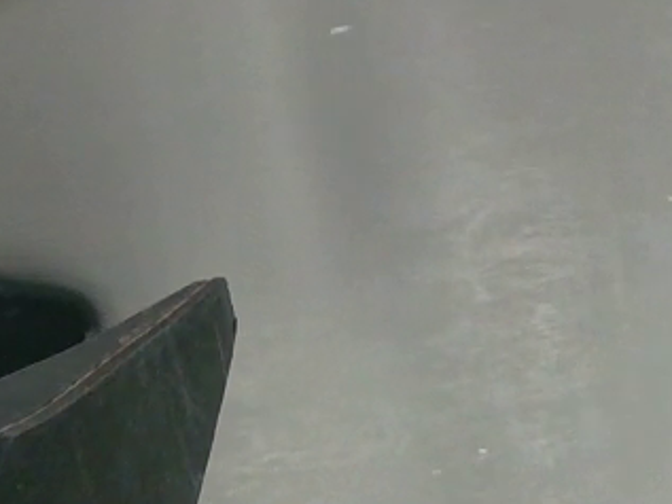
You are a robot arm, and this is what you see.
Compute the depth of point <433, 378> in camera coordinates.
About 0.346 m.
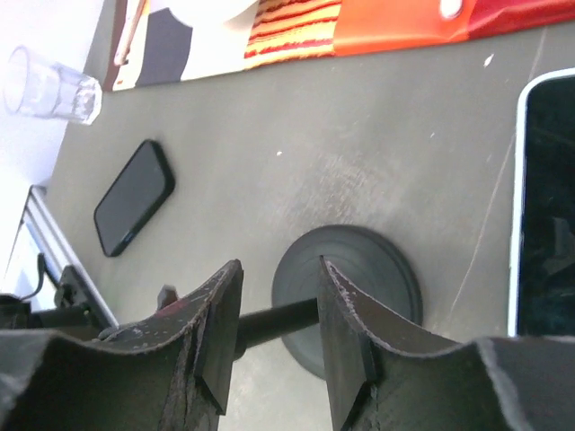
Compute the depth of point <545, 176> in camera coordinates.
About 0.179 m.
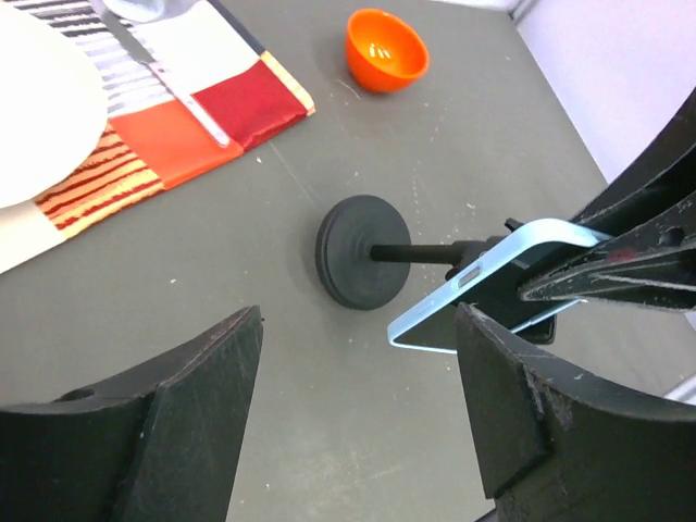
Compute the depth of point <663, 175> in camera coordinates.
About 0.173 m.
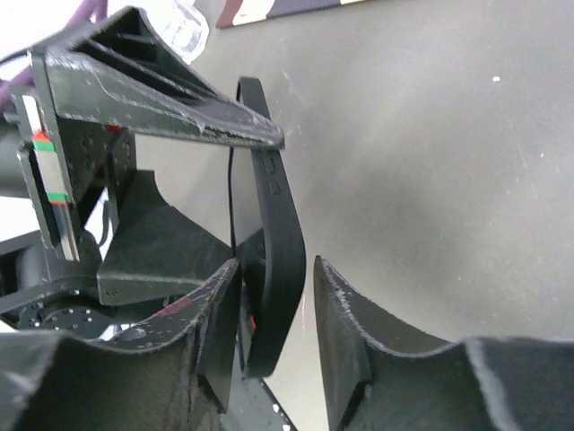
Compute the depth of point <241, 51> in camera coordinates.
About 0.389 m.
